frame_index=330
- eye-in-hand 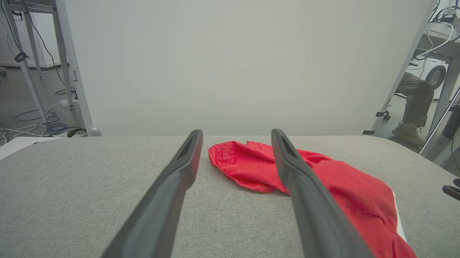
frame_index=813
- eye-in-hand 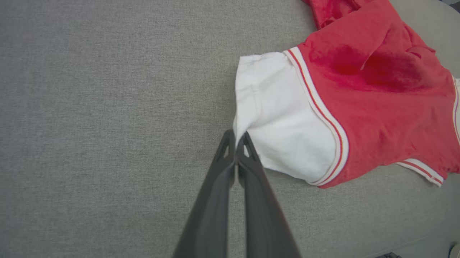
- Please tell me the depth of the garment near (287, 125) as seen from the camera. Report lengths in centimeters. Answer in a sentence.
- From the viewpoint of this photo, the garment near (287, 125) is 14.9 centimeters away.
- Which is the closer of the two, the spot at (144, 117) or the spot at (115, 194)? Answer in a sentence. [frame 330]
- Checking the spot at (144, 117) against the spot at (115, 194), the one with less depth is the spot at (115, 194).
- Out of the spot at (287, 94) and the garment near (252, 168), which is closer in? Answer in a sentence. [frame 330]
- Of the spot at (287, 94) and the garment near (252, 168), the one in front from the camera's view is the garment near (252, 168).
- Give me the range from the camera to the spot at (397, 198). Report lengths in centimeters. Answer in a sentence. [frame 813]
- The spot at (397, 198) has a depth from the camera of 20.8 centimeters.
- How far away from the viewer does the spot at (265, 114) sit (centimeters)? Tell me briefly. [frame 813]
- The spot at (265, 114) is at a depth of 14.4 centimeters.
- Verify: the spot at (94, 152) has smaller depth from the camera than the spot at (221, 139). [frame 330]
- yes
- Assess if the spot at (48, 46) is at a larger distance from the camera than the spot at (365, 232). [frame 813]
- no
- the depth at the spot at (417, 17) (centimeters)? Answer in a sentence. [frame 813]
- The picture puts the spot at (417, 17) at a depth of 31.5 centimeters.
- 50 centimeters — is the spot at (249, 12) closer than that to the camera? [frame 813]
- yes
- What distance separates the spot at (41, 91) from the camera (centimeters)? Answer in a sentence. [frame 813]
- The distance from the camera to the spot at (41, 91) is 15.6 centimeters.
